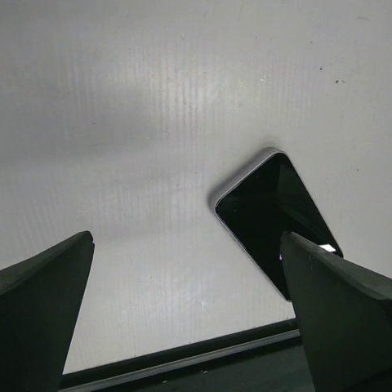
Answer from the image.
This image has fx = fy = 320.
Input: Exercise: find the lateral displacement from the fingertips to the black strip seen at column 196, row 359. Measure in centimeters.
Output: 0.8 cm right.
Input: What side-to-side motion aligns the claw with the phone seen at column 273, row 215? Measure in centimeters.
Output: 6.9 cm right.
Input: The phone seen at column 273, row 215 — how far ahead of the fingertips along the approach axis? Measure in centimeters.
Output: 7.3 cm.
